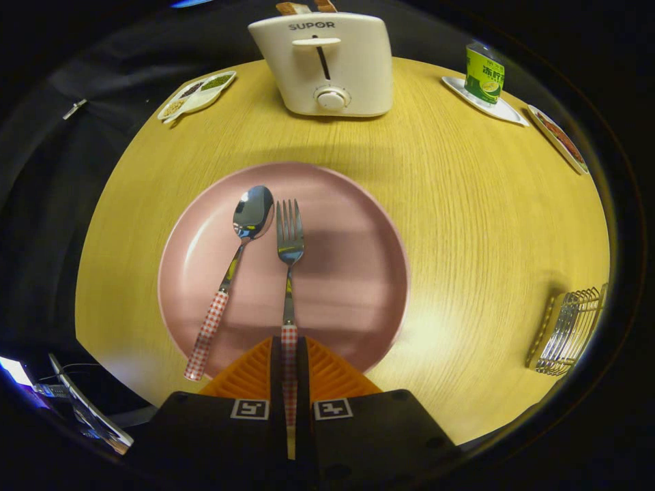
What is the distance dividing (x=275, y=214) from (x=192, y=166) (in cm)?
15.9

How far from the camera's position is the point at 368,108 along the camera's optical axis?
0.191 meters

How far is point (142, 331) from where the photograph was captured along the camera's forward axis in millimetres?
175

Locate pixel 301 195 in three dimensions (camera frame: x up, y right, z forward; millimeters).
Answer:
(49, -21, 185)

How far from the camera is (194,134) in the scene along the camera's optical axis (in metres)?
0.253

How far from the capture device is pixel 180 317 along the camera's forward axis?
15.6cm

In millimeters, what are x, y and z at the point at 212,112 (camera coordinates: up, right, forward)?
(255, -173, 266)

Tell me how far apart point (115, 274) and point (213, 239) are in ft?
0.639

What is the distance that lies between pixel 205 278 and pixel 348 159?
185 mm

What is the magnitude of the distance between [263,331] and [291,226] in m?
0.101

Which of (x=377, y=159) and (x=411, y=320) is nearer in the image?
(x=411, y=320)

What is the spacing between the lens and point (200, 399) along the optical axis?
53mm

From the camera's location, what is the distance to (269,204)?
18.2cm

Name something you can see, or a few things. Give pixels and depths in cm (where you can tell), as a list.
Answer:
- plate (354,273): 16.5 cm
- wire cutlery holder (570,331)
- spoon (233,273): 16.6 cm
- fork (289,273): 16.7 cm
- desk (464,224): 17.3 cm
- toaster (323,65)

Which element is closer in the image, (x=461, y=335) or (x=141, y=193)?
(x=461, y=335)

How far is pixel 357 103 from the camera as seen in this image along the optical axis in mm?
184

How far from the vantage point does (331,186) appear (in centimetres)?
17.5

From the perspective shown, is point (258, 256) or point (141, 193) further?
point (141, 193)
